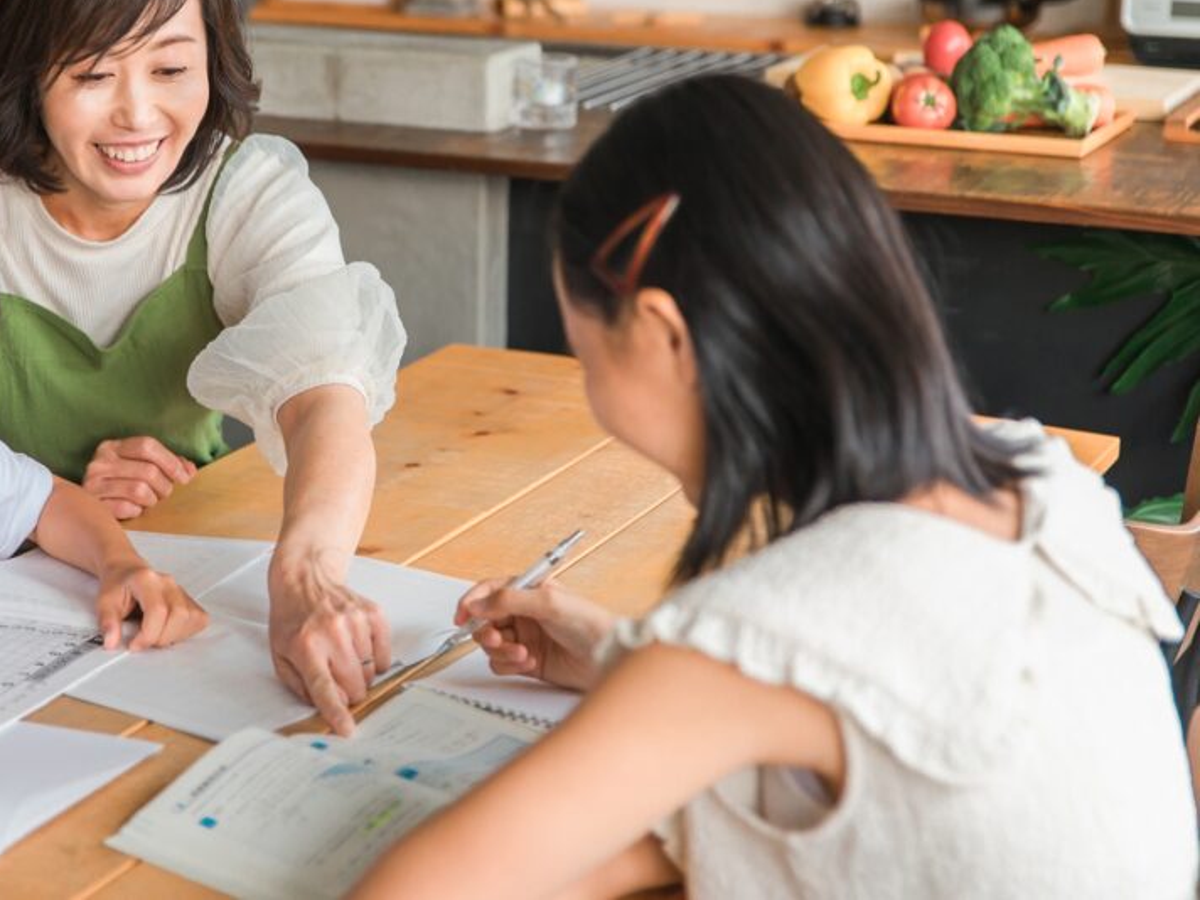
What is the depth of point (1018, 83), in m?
2.92
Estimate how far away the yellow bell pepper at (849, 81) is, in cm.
302.5
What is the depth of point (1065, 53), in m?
3.07
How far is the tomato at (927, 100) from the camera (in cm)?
298.8
